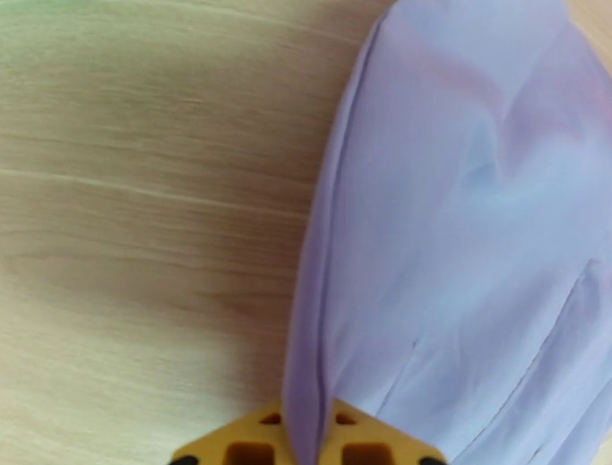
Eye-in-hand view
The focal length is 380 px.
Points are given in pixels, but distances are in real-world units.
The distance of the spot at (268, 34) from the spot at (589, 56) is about 26.6 centimeters.
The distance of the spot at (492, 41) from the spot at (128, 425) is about 28.0 centimeters.
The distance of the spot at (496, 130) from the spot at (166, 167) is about 16.3 centimeters.
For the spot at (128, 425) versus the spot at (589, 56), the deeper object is the spot at (589, 56).
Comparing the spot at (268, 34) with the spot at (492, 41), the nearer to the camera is the spot at (268, 34).
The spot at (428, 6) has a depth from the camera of 17.1 centimeters.
